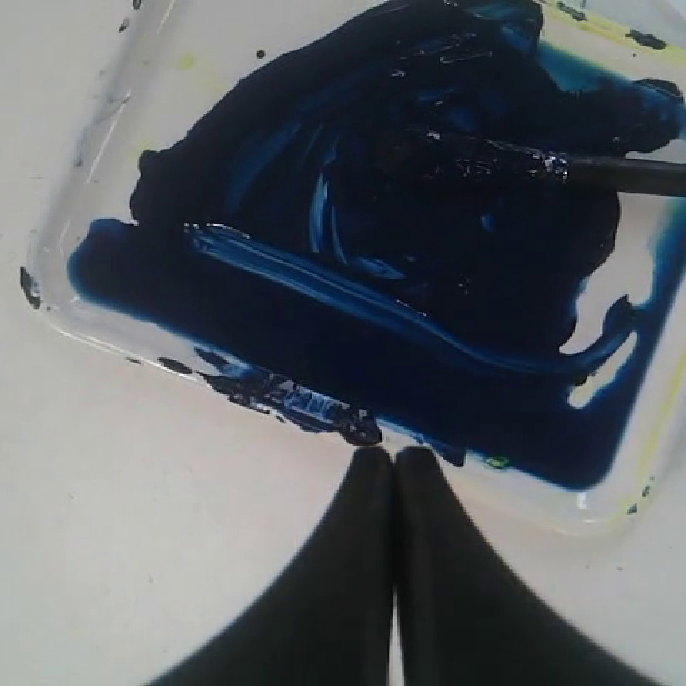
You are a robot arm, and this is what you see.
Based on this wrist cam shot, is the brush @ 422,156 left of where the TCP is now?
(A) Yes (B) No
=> B
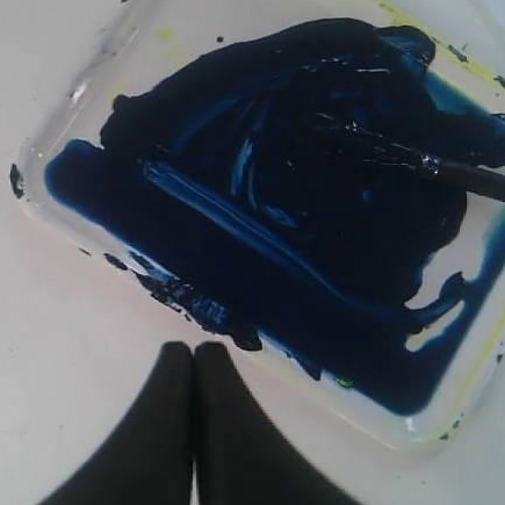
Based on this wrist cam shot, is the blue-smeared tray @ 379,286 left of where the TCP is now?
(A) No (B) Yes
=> A
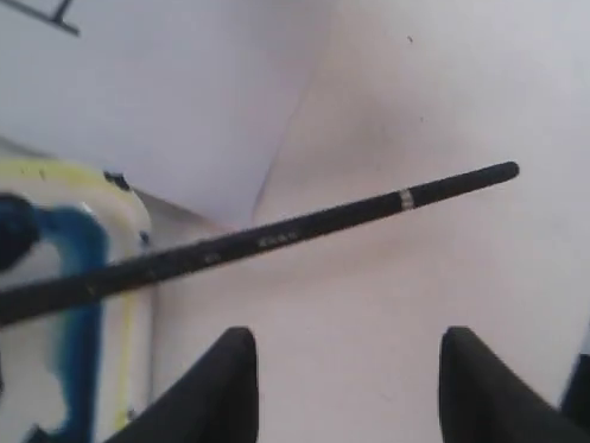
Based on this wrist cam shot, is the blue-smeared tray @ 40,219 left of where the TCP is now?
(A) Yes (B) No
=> A
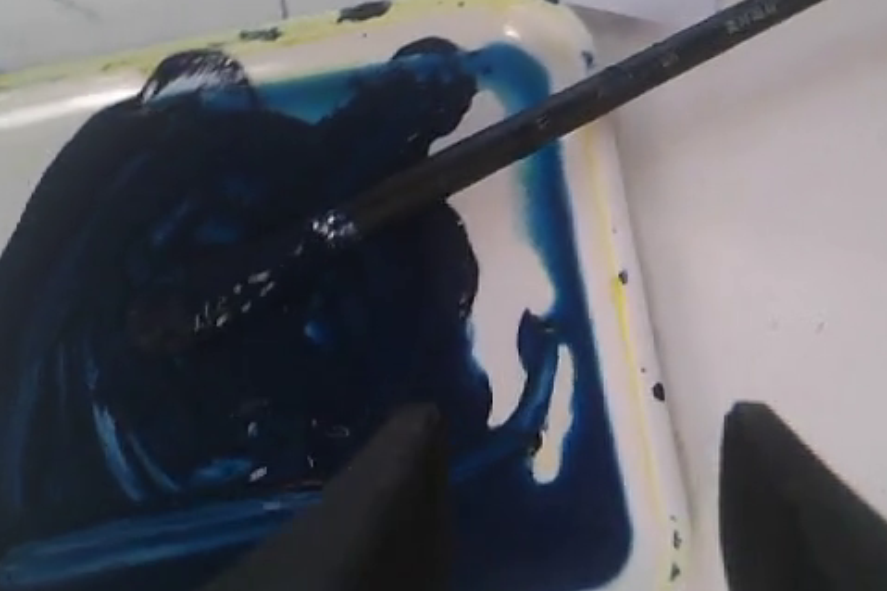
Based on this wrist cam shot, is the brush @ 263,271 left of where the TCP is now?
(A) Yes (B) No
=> A
